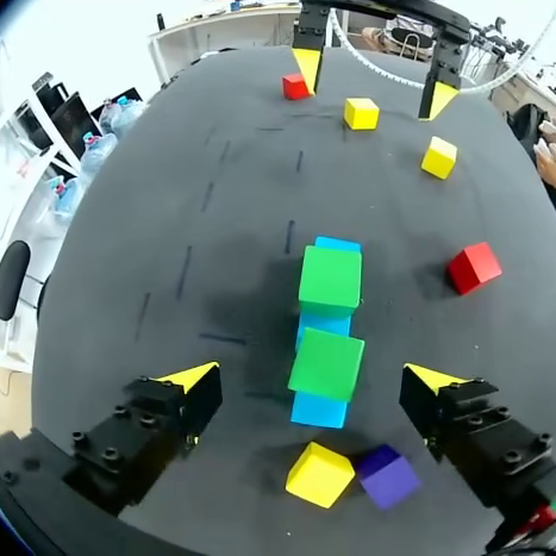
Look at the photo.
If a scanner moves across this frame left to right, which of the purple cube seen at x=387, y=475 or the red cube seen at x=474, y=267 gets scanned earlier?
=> the purple cube
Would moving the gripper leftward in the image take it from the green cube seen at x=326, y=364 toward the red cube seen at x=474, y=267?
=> no
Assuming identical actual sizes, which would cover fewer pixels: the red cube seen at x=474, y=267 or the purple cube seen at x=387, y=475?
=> the red cube
